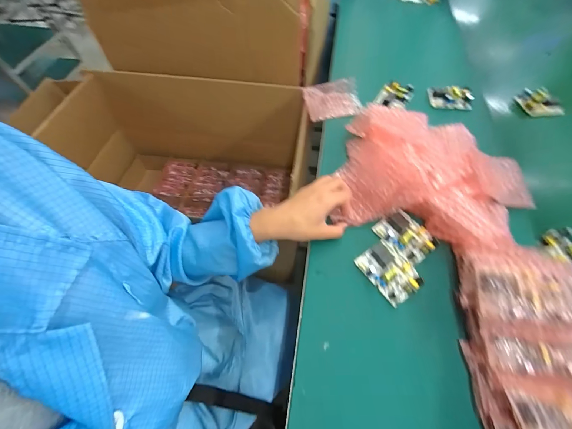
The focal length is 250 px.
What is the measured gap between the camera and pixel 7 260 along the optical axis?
170 millimetres

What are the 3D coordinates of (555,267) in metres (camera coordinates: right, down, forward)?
(0.318, 0.063, 0.298)

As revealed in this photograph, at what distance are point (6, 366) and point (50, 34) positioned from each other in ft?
8.892

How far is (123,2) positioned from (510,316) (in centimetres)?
88.0

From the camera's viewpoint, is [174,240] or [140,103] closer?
[174,240]

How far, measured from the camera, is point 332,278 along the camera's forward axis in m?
0.383

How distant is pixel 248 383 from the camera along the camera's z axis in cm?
45.9

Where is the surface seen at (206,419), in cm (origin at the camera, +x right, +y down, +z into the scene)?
(-12.4, 32.0, 39.5)

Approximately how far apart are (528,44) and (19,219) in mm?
1894

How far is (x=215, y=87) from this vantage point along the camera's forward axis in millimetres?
676

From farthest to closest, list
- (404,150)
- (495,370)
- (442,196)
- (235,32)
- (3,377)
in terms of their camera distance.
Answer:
(235,32) > (404,150) > (442,196) > (495,370) > (3,377)

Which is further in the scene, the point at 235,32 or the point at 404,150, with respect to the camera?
the point at 235,32

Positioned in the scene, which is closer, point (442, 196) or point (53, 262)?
point (53, 262)

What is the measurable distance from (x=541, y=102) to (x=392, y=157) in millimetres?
488

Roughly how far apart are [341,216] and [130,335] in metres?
0.318

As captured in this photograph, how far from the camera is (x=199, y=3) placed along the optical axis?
1.712ft

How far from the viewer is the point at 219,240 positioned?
371mm

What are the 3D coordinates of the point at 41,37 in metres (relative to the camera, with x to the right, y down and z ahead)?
(-1.773, -1.284, 1.831)

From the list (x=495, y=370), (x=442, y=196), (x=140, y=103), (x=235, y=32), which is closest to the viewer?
(x=495, y=370)

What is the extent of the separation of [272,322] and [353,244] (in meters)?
0.252

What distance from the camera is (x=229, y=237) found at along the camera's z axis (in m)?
0.369

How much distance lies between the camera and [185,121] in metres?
0.802

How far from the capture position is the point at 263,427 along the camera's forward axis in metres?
0.582
